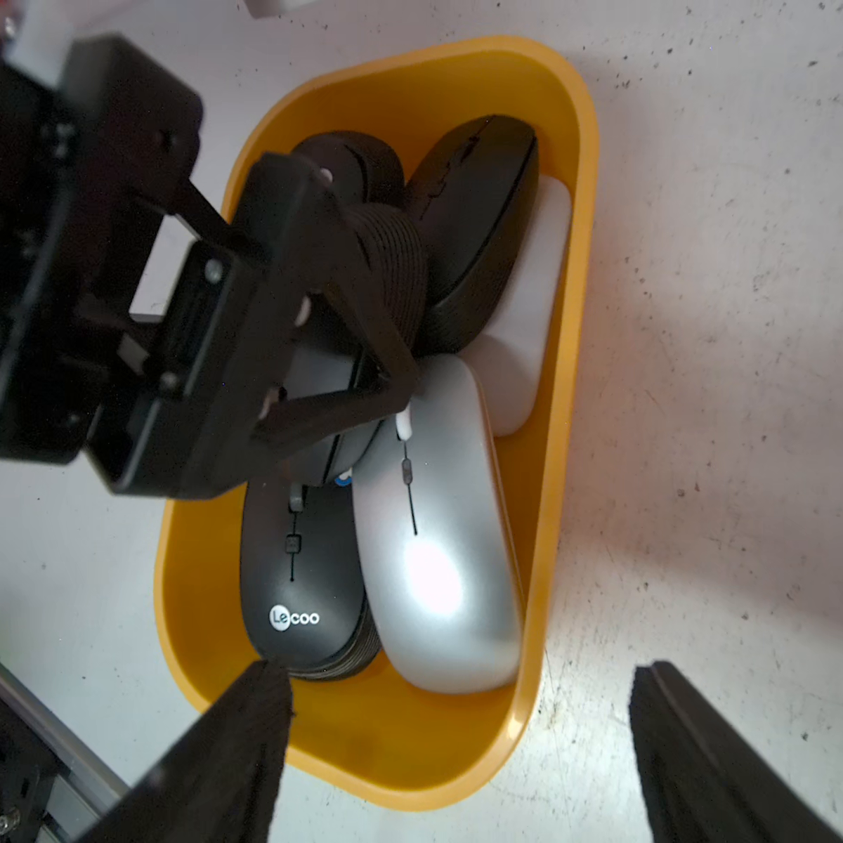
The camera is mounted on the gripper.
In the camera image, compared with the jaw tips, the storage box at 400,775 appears lower.
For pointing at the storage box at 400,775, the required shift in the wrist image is down.
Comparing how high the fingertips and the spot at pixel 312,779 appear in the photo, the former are higher.
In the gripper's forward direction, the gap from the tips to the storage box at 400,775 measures 29 millimeters.
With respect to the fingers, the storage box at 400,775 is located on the left.
